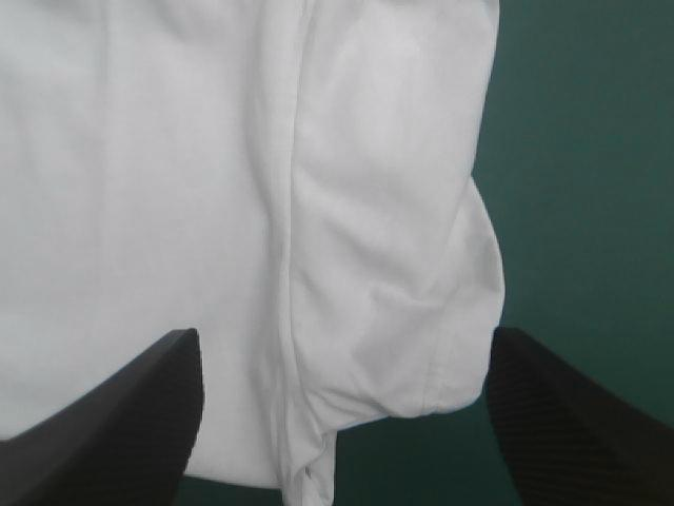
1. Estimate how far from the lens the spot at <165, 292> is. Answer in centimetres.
24.5
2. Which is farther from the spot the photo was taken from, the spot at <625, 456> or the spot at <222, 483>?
spot at <222, 483>
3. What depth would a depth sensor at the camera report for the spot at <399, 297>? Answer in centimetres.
23.9
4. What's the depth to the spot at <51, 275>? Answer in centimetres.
24.7
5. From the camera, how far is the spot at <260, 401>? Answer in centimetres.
24.4
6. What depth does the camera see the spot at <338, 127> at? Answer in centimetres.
23.4
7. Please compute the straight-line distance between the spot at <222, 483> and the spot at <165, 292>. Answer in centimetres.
9.5
